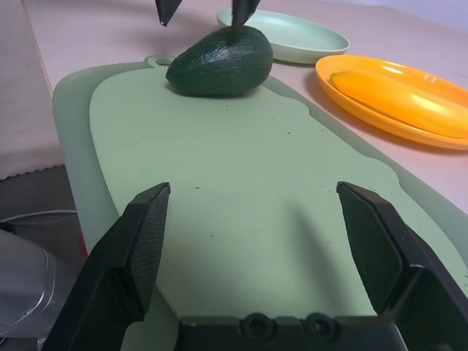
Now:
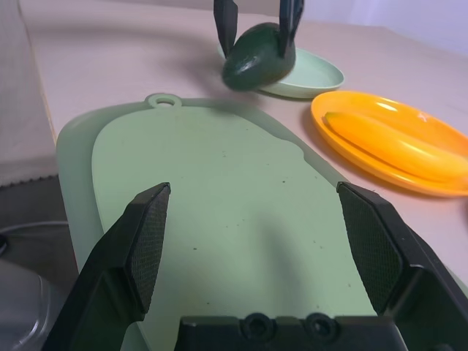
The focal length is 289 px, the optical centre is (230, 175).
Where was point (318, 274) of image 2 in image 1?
[327, 216]
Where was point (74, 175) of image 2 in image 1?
[72, 125]
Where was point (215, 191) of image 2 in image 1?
[218, 142]
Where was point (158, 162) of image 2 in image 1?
[158, 116]
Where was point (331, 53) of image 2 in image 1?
[335, 25]
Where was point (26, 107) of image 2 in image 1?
[28, 95]
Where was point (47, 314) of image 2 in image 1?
[52, 287]
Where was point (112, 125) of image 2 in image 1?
[111, 83]
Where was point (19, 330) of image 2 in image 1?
[25, 302]
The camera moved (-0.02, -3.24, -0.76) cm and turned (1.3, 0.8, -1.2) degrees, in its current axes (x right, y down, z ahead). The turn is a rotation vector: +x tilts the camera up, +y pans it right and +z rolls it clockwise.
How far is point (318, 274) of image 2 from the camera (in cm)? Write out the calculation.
Same point in image 1: (327, 216)
Lens distortion: small
Without the rotation = (327, 216) rotated by (-1.3, -0.8, 1.2) degrees = (322, 224)
Parallax in y = 224 - 274 = -50 px
Pixels from centre = 224 - 175 = 49 px
Depth = (focal length * move down - pixels from centre * move ahead) / parallax = (289 * (-3.24) - 49 * (-0.76)) / (-50) = (-936.36 - (-37.24)) / (-50) = -899.12 / (-50) = 18.0 cm
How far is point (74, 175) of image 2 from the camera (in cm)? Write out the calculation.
Same point in image 1: (72, 125)
Lens distortion: small
Without the rotation = (72, 125) rotated by (-1.3, -0.8, 1.2) degrees = (68, 128)
Parallax in y = 128 - 175 = -47 px
Pixels from centre = 128 - 175 = -47 px
Depth = (focal length * move down - pixels from centre * move ahead) / parallax = (289 * (-3.24) - (-47) * (-0.76)) / (-47) = (-936.36 - 35.72) / (-47) = -972.08 / (-47) = 20.7 cm
